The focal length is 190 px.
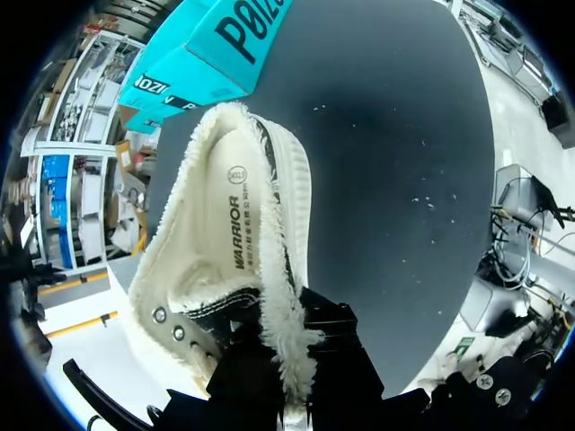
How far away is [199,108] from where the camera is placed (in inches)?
11.98

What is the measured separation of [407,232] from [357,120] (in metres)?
0.151

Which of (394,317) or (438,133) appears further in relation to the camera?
(394,317)

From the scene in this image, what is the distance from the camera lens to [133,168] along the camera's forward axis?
1.248 meters

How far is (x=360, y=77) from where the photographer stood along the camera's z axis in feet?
0.644

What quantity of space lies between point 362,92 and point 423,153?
11.3 cm

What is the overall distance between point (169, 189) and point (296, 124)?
1.005 feet

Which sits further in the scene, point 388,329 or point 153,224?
point 153,224

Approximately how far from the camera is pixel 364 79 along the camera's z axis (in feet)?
0.640

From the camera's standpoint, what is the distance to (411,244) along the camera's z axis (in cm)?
19.5

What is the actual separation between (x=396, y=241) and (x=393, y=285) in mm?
58

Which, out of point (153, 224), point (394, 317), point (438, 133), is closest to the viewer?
point (438, 133)

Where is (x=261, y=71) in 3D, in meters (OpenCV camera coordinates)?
(-0.053, -0.257, 0.249)

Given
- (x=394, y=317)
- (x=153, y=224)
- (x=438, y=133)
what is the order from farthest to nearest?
(x=153, y=224) → (x=394, y=317) → (x=438, y=133)

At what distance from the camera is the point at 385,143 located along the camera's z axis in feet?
0.647

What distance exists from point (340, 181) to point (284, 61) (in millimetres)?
229

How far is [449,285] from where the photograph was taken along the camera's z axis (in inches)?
6.87

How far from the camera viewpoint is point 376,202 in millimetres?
208

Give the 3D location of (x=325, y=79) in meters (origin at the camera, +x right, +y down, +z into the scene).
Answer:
(0.047, -0.203, 0.214)

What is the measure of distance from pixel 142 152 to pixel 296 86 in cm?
185.7

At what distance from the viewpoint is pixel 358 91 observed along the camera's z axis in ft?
0.660

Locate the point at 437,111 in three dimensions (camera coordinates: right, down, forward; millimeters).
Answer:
(191, -144, 163)
